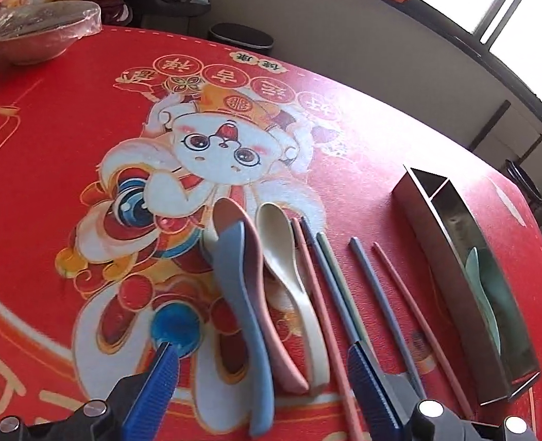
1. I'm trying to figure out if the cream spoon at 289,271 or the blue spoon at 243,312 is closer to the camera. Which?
The blue spoon.
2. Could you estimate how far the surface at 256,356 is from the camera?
7.0 in.
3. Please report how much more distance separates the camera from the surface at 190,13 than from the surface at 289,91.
14.9 in.
